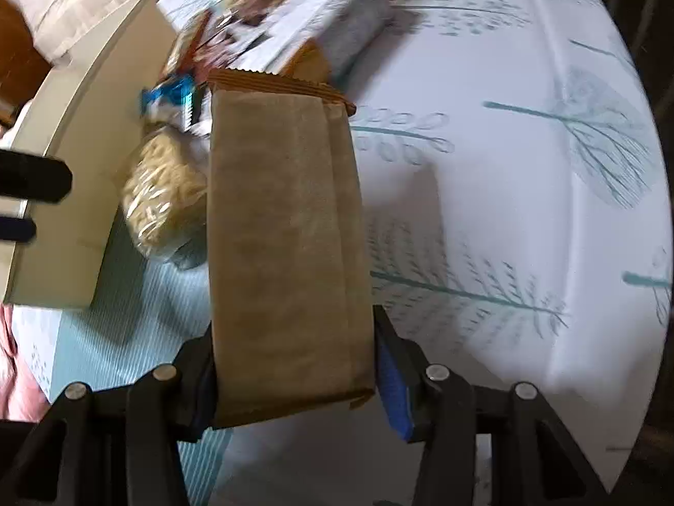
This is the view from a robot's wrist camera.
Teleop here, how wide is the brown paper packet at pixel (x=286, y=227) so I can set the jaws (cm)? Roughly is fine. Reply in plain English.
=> In reality, the brown paper packet at pixel (x=286, y=227) is 5 cm wide.
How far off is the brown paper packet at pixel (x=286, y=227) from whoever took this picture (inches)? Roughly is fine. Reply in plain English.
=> The z-distance from the camera to the brown paper packet at pixel (x=286, y=227) is 4 in.
